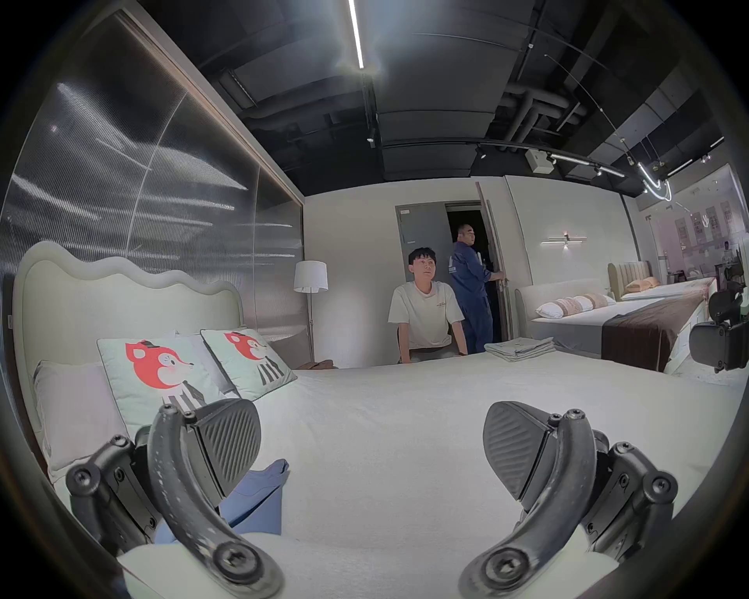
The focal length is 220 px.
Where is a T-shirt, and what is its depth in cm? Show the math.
Position in the image: (427, 312)
Endpoints: (389, 315), (463, 315)
Size in pixels = 463 - 389 = 74 px
Actual size ≈ 50.8 cm
Depth = focal length × actual size / size in pixels = 220 × 50.8 / 74 = 151.0 cm
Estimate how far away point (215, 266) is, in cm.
128.9
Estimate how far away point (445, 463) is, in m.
0.337
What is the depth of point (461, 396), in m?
0.657
